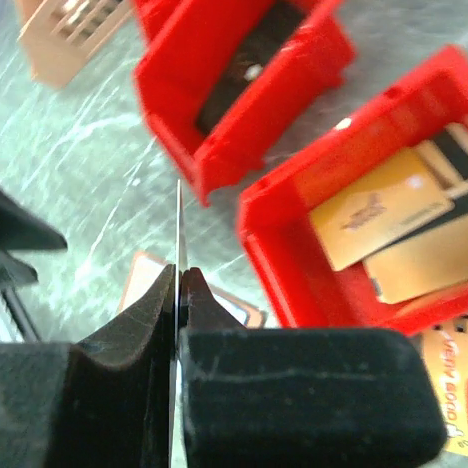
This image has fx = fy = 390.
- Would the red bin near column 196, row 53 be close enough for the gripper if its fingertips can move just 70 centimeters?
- yes
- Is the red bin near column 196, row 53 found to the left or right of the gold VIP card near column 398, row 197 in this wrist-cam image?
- left
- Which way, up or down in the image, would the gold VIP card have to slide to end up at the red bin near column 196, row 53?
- up
